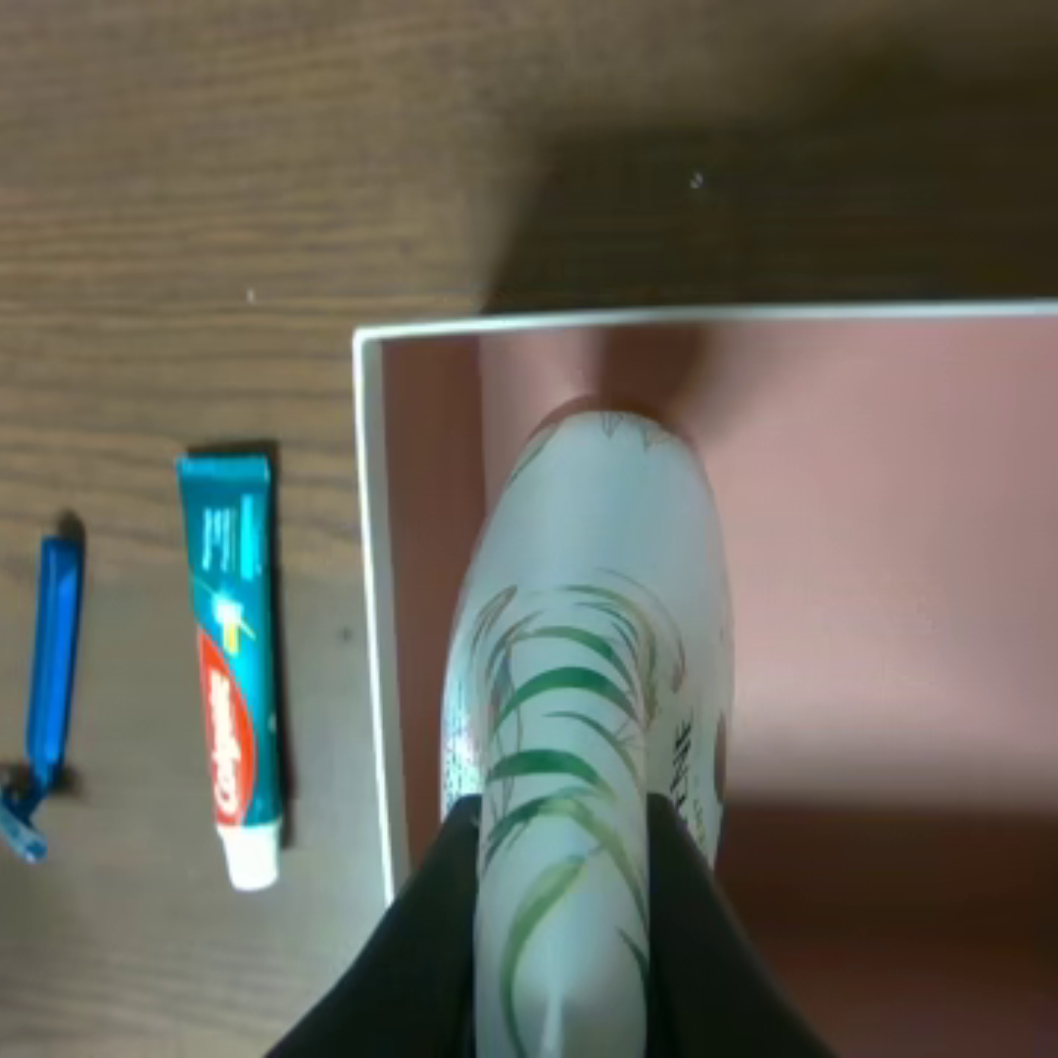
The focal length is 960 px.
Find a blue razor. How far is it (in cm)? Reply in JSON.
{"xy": [13, 794], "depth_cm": 35.4}
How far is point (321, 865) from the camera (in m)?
0.335
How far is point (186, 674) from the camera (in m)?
0.331
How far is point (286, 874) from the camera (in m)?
0.338
